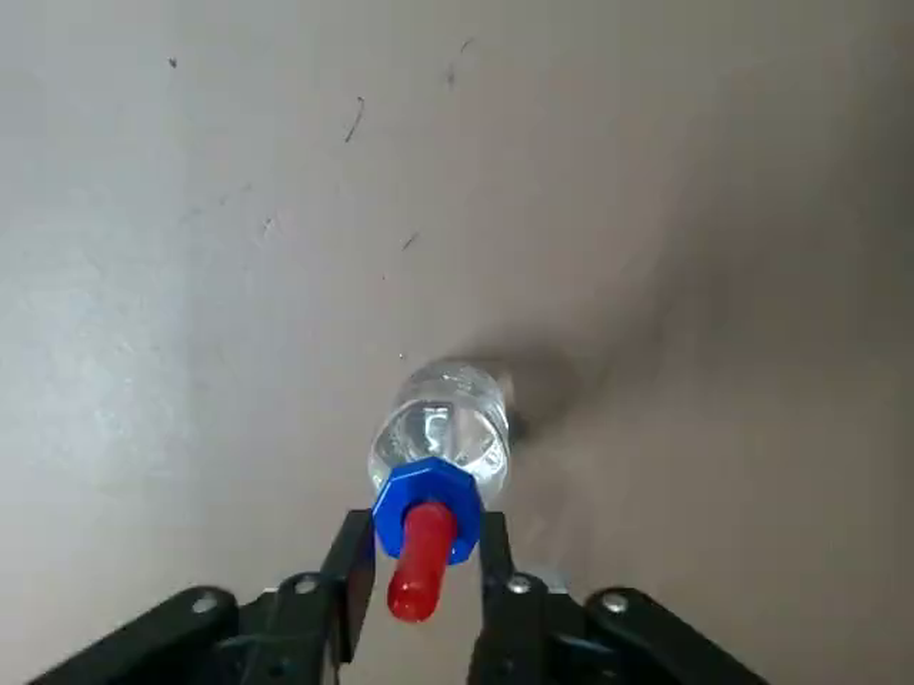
Q1. Give your best guess for how wide the red dropper bulb is.
A1. 1.2 cm

Q2. Which lies at a shorter distance from the camera: the small bottle at (449, 417) or the red dropper bulb?
A2. the red dropper bulb

Q3. Report the point-to-point distance between the red dropper bulb at (430, 527) and the small bottle at (449, 417).
A3. 6.1 cm

